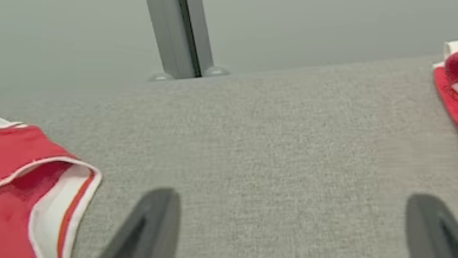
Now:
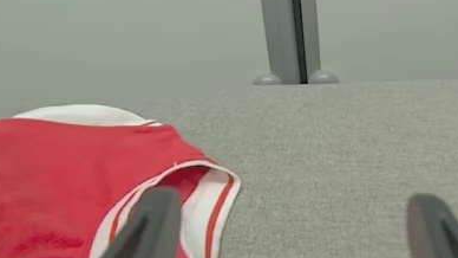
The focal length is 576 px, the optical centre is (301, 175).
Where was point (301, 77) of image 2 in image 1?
[195, 74]
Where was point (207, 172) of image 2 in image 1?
[68, 167]
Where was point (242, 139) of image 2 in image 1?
[109, 134]
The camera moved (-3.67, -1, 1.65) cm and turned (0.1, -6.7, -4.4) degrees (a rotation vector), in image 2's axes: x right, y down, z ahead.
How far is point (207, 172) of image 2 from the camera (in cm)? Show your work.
Same point in image 1: (68, 167)
Lens distortion: small
Without the rotation = (68, 167) rotated by (-0.1, 6.7, 4.4) degrees = (144, 154)
Disparity in x = 144 − 207 = -63 px
Pixels from centre = 144 − 301 = -157 px
Depth = (focal length × move right − pixels from centre × move ahead) ÷ disparity = (576 × (-3.67) − (-157) × 1.65) ÷ (-63) = (-2113.92 − (-259.05)) ÷ (-63) = -1854.87 ÷ (-63) = 29.4 cm
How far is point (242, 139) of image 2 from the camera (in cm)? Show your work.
Same point in image 1: (109, 134)
Lens distortion: small
Without the rotation = (109, 134) rotated by (-0.1, 6.7, 4.4) degrees = (185, 125)
Disparity in x = 185 − 242 = -57 px
Pixels from centre = 185 − 301 = -116 px
Depth = (focal length × move right − pixels from centre × move ahead) ÷ disparity = (576 × (-3.67) − (-116) × 1.65) ÷ (-57) = (-2113.92 − (-191.4)) ÷ (-57) = -1922.52 ÷ (-57) = 33.7 cm
